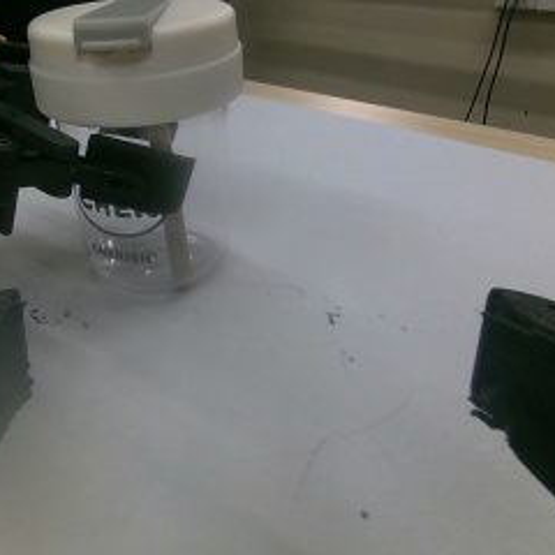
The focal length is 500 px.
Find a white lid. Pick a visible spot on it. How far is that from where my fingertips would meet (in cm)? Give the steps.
Where the fingertips would meet: pixel (244, 306), depth ≈ 11.2 cm
White lid: pixel (163, 84), depth ≈ 16.7 cm
Ahead = object depth − fingertip depth = 16.7 − 11.2 = 5.5 cm
Right of the fingertips ≈ -2.3 cm
Down from the fingertips ≈ -7.1 cm
Total distance = √(ahead² + right² + down²) = √(5.5² + (-2.3)² + (-7.1)²) = 9.3 cm
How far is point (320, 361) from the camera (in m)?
0.197
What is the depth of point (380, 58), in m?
1.374
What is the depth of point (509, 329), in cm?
8.3
